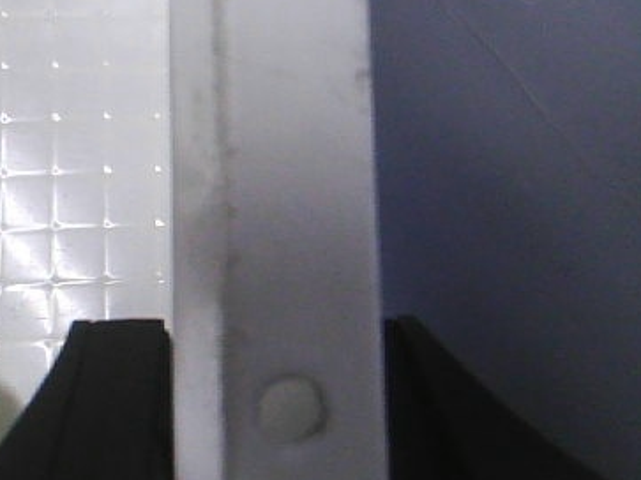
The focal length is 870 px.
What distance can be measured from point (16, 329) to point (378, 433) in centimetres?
23.4

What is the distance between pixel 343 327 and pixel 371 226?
0.40 inches

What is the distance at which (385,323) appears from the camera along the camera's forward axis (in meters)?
0.112

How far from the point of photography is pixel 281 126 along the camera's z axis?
82 mm

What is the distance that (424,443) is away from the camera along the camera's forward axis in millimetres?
93

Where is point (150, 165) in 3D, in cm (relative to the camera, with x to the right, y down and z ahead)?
(-5.8, -2.6, 29.7)

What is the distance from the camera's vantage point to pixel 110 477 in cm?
8.0

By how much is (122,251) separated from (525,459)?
22.6 cm

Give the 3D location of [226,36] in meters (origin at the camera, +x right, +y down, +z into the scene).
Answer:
(-0.009, -0.020, 0.082)

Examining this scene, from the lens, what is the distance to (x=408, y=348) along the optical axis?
106mm

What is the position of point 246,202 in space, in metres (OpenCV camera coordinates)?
(-0.007, -0.003, 0.081)

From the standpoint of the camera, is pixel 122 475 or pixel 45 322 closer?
pixel 122 475

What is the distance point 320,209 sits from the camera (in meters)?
0.082

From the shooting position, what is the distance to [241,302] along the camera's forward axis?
79mm

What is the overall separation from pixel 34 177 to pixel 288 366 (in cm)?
23.1

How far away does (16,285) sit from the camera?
28.7 centimetres

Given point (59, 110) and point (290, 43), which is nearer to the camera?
point (290, 43)

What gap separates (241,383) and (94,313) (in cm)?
23.0

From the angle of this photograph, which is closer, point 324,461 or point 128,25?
point 324,461

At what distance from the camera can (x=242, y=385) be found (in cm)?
7.8
